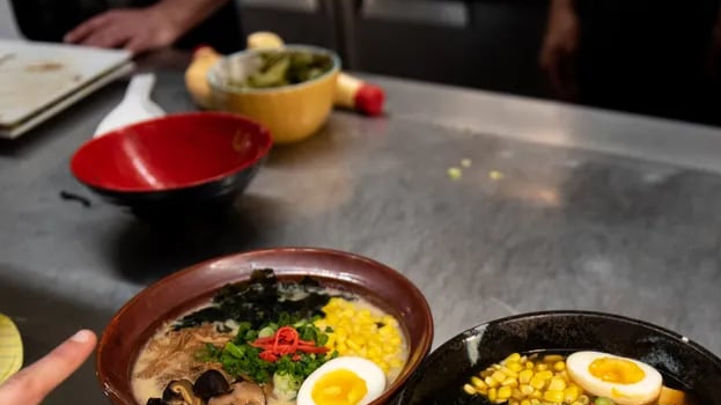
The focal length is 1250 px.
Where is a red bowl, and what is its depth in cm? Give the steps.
Location: (241, 269)
Edges: (97, 375), (433, 331)
Size in the image = √((433 − 97)² + (375 − 331)²) = 339 px
Physical size ≈ 20.6 cm
Distance from the camera = focal length × physical size / size in the image = 1250 × 20.6 / 339 = 76.0 cm
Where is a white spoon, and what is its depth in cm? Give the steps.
Location: (132, 105)
Edges: (93, 137), (155, 81)
Size in the image = √((155 − 93)² + (137 − 81)²) = 84 px
Physical size ≈ 7.4 cm
Distance from the camera = focal length × physical size / size in the image = 1250 × 7.4 / 84 = 110.1 cm
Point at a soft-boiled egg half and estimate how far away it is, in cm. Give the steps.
Location: (615, 377)
Edges: (565, 362), (660, 390)
Size in the image = √((660 − 565)² + (390 − 362)²) = 99 px
Physical size ≈ 5.8 cm
Distance from the camera = focal length × physical size / size in the image = 1250 × 5.8 / 99 = 73.2 cm
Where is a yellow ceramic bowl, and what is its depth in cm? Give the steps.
Location: (276, 101)
Edges: (207, 81), (332, 107)
Size in the image = √((332 − 207)² + (107 − 81)²) = 128 px
Physical size ≈ 10.9 cm
Distance from the camera = focal length × physical size / size in the image = 1250 × 10.9 / 128 = 106.4 cm
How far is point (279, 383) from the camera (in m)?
0.752
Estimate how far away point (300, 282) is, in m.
0.825
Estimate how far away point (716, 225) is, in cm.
96.0
